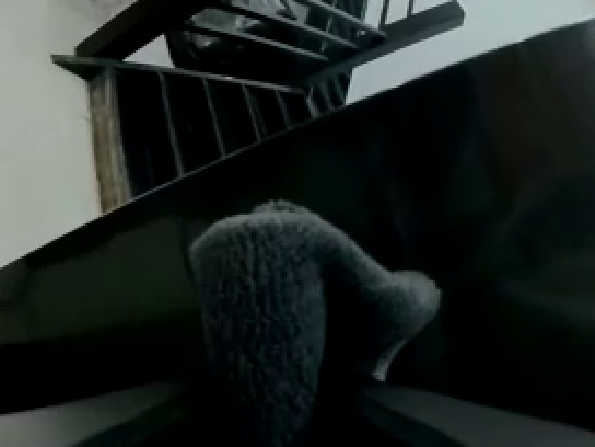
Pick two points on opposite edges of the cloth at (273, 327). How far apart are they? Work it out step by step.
Actual span ≈ 5.9 cm
Endpoints: (214, 401), (349, 236)
Apparent span = sqrt((349 - 214)^2 + (401 - 236)^2) = 213 px
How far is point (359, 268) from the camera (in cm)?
9.3
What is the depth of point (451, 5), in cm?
185.8
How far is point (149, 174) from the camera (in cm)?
151.3
